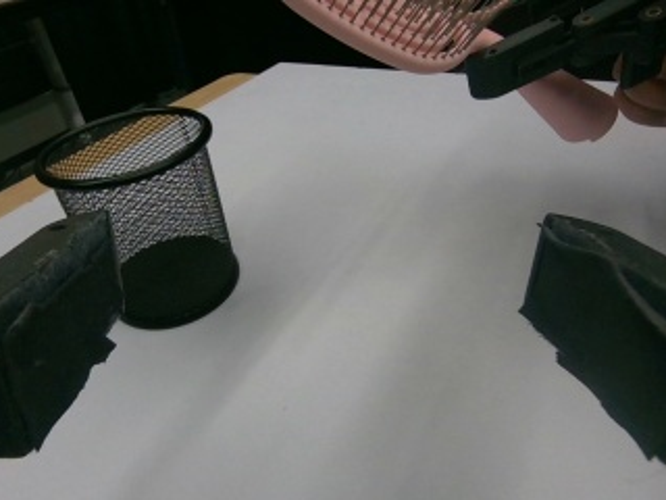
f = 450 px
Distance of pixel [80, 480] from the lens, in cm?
Approx. 18 centimeters.
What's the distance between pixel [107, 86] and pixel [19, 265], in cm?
Approx. 247 centimeters.
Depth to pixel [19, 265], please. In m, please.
Approx. 0.07 meters.
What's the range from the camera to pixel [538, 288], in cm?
Approx. 9 centimeters.
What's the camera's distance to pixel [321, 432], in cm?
Approx. 20 centimeters.
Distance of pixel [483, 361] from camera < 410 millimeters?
Yes.
